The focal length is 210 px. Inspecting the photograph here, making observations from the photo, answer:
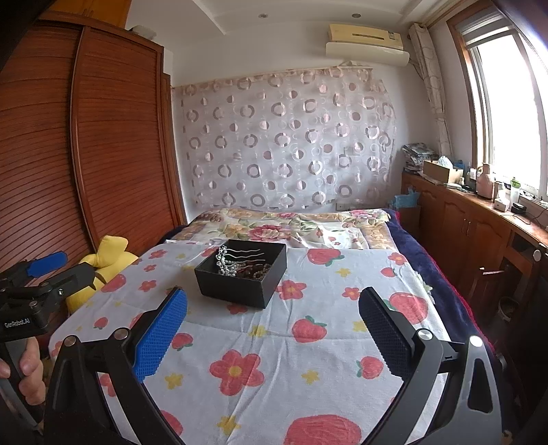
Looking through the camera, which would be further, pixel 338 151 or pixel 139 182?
pixel 338 151

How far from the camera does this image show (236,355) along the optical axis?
0.238 m

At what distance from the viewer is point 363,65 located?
59.33 inches

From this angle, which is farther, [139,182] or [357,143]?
[357,143]

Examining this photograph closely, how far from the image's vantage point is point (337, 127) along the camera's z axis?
1829 mm

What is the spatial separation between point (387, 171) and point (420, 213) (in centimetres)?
58.0

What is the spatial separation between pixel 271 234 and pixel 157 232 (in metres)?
0.724

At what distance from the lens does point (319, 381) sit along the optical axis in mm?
194

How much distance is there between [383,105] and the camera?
164.0cm

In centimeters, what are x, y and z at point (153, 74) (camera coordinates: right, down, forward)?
(-79.1, -103.7, 94.4)

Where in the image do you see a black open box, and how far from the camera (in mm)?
(244, 280), 305 mm

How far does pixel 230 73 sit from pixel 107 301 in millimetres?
2299

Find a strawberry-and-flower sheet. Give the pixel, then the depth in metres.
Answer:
[281, 346], 0.250 metres

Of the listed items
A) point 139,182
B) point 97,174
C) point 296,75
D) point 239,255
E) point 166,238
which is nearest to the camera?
point 239,255

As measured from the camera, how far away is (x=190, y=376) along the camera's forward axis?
0.204 meters

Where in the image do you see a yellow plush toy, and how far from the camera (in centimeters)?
(102,260), 59.2 centimeters

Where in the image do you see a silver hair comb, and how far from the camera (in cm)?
(236,258), 43.1 cm

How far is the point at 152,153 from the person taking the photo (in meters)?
1.109

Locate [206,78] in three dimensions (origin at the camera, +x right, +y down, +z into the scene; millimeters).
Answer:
(-730, -1665, 1776)

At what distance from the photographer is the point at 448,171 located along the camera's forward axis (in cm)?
113.9

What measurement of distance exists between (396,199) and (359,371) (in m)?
1.750
